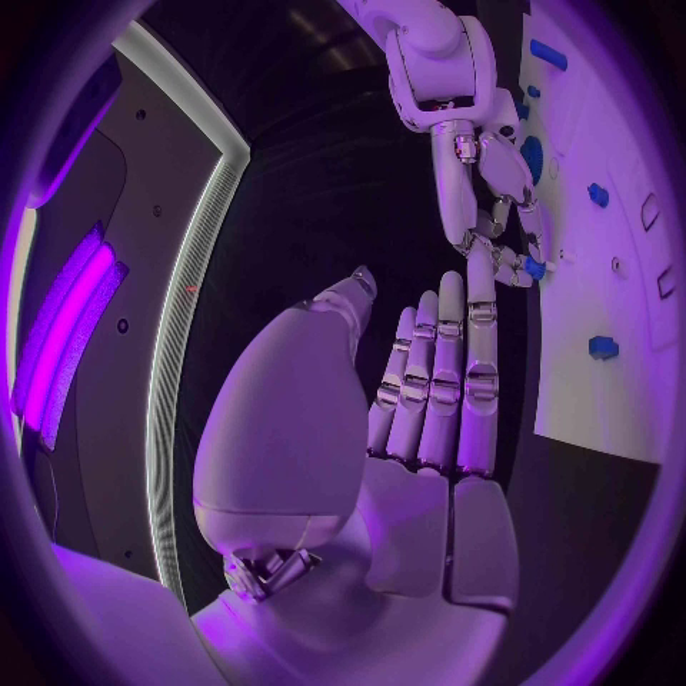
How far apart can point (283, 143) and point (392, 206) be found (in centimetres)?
117.5

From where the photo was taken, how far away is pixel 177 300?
1.068 meters

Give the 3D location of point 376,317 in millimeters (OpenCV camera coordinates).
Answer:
(101, -69, 656)

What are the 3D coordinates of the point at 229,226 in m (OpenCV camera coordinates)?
(-0.898, -0.714, 1.215)

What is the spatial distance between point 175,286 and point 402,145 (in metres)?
1.618

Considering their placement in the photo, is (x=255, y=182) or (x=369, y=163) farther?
(x=255, y=182)

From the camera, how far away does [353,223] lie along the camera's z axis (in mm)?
764

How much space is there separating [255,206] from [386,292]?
1084 millimetres

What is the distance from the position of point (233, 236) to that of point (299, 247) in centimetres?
69.0

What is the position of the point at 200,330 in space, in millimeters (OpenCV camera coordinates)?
(-1010, -68, 1110)

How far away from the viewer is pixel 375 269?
2.260 feet

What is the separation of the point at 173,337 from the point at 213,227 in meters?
0.747

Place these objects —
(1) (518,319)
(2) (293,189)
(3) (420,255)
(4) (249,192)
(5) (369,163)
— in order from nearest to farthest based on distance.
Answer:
1. (1) (518,319)
2. (3) (420,255)
3. (5) (369,163)
4. (2) (293,189)
5. (4) (249,192)

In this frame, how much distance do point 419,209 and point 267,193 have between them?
99.5 centimetres

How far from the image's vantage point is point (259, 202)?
110.7 cm

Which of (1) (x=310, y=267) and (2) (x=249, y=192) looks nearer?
(1) (x=310, y=267)

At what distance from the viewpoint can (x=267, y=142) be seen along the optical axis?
1312mm

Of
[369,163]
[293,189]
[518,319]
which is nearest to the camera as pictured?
[518,319]

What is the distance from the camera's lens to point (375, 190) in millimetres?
754

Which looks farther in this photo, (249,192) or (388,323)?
(249,192)

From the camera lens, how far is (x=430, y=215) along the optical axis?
0.639 m

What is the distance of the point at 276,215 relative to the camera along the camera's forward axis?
992 mm

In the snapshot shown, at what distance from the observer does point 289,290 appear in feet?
2.744
